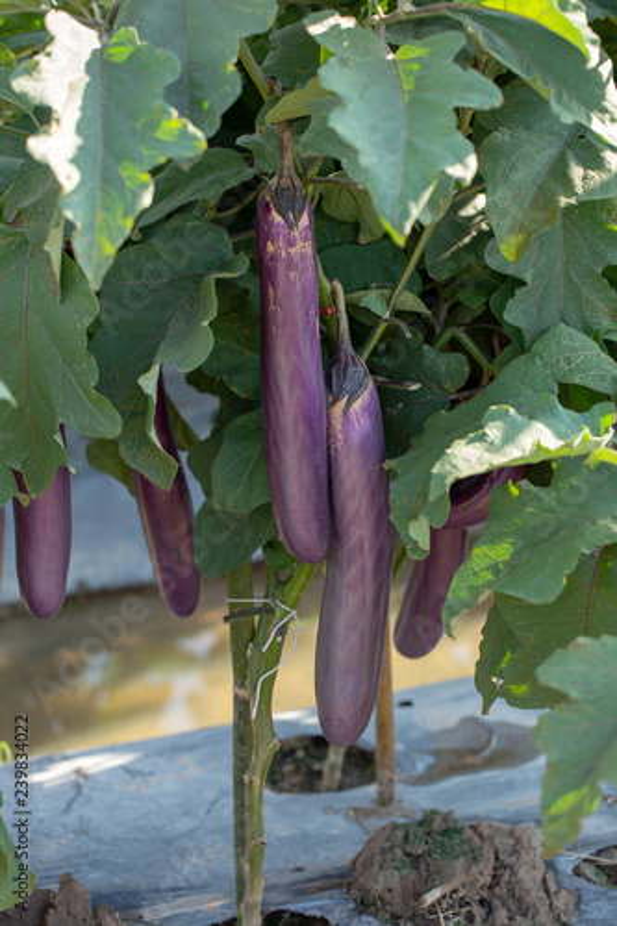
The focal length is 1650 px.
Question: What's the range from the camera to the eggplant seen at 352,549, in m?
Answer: ~1.040 metres.

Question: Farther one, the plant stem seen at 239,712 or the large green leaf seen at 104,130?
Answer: The plant stem.

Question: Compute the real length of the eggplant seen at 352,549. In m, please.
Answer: ~0.290 metres.

